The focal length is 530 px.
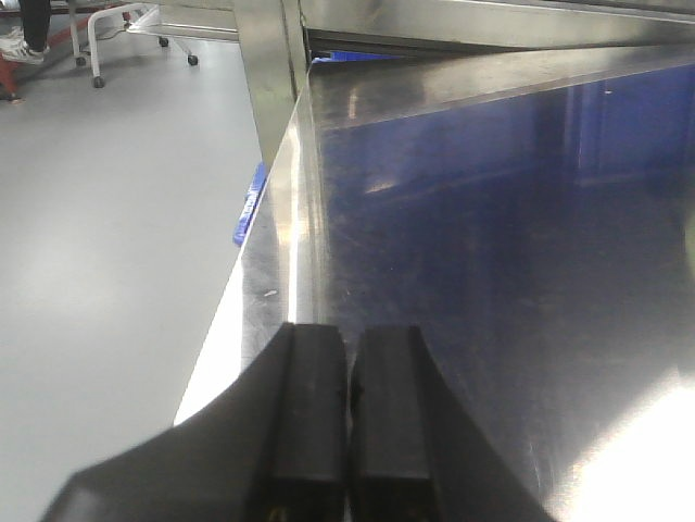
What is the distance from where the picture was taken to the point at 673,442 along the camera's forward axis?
0.642 feet

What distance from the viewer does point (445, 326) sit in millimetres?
254

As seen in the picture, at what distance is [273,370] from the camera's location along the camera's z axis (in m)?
0.094

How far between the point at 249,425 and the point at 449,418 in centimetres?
3.0

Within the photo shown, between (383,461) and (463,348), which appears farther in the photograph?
(463,348)

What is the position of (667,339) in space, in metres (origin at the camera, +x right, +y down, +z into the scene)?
(0.154, 0.047, 0.249)

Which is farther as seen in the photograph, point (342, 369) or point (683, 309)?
point (683, 309)

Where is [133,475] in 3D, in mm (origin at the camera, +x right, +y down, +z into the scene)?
(-22, 27, 61)

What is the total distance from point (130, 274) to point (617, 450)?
4.765 ft

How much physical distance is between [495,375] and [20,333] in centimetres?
158.8

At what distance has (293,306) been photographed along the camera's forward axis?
0.871ft

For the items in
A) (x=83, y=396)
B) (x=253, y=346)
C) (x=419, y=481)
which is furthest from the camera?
(x=83, y=396)

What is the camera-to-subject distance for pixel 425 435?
0.077 m

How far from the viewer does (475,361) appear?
23.5 cm

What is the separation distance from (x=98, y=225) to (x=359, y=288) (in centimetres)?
148.7

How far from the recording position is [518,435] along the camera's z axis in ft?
0.653

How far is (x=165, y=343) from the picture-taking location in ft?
4.560

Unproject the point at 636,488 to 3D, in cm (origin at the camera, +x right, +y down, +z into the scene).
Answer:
(10.4, 8.6, 18.5)

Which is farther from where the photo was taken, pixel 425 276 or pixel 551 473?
pixel 425 276

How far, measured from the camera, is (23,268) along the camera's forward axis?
1555 mm

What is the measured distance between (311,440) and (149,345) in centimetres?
145.3

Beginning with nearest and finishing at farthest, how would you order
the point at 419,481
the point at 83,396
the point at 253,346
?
the point at 419,481 < the point at 253,346 < the point at 83,396

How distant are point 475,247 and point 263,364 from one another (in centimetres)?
20.6
